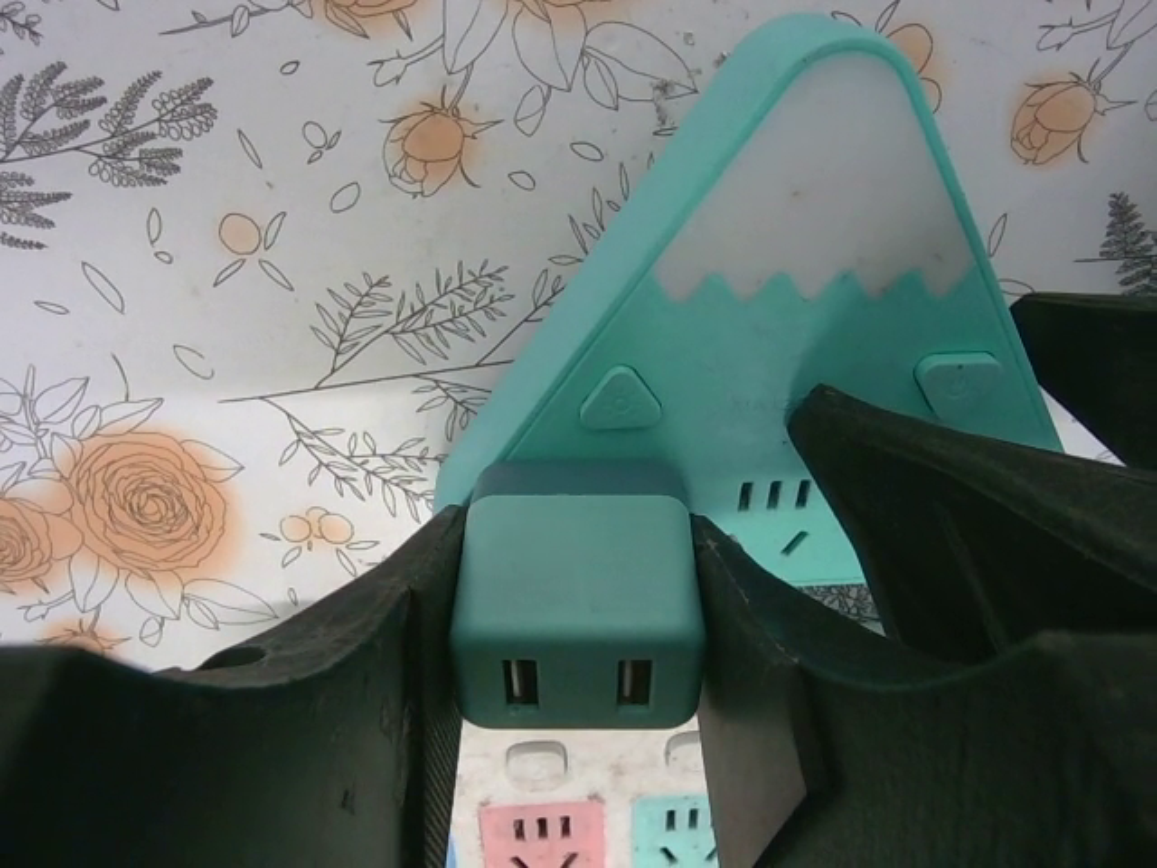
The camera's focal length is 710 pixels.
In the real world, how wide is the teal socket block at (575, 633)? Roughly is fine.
0.04 meters.

